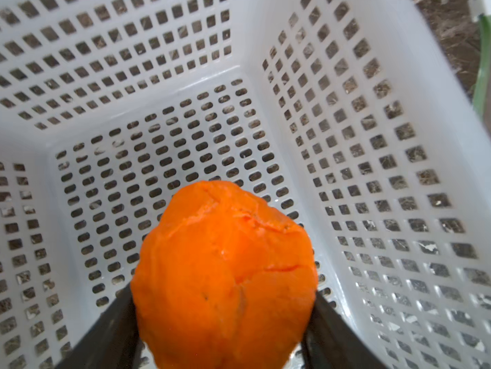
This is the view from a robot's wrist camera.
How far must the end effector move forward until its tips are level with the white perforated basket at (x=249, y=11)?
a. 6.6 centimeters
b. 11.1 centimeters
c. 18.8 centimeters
b

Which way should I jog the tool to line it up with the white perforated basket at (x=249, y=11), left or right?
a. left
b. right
b

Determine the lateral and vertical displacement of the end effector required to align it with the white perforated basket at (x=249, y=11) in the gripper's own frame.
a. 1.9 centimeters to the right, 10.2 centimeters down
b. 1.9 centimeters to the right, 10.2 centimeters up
b

